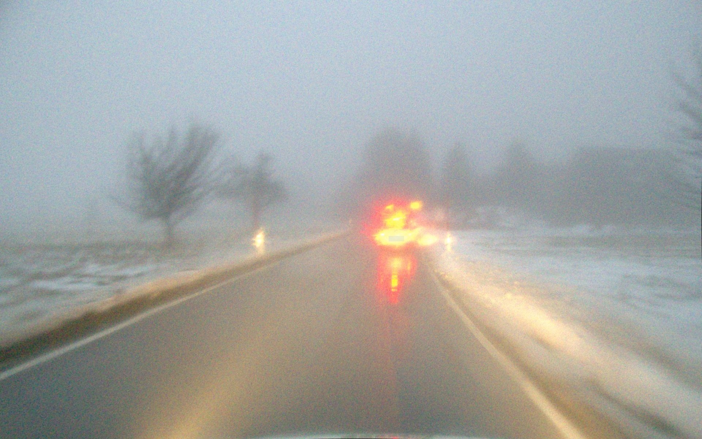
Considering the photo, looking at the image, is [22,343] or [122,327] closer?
[22,343]

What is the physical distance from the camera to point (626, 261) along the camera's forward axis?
66.2ft

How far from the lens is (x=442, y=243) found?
68.4ft

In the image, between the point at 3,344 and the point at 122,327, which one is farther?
the point at 122,327

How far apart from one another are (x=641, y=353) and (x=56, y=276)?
15.3m

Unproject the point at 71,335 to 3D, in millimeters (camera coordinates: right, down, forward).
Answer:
(-3595, 1432, 7447)

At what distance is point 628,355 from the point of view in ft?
20.5

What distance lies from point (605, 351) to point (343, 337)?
3.15 m

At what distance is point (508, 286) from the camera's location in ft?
40.2

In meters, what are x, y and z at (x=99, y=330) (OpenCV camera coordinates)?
(-3.38, 1.44, 7.76)

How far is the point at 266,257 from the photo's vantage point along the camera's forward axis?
68.0ft

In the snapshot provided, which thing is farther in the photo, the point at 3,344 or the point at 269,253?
the point at 269,253

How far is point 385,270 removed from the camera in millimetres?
26521

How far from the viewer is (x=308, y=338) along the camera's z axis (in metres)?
7.37

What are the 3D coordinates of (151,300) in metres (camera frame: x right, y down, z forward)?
(-3.60, 1.41, 10.38)

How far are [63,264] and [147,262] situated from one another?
2.80 meters

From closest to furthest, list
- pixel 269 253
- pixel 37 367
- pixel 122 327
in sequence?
pixel 37 367 < pixel 122 327 < pixel 269 253

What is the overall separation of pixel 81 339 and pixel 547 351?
5.75 meters

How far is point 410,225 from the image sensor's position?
2670cm

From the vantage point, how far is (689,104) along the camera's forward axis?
45.0ft

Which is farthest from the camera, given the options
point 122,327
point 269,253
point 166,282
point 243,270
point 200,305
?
point 269,253

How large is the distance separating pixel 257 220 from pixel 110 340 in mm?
13802

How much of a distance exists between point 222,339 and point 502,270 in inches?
405
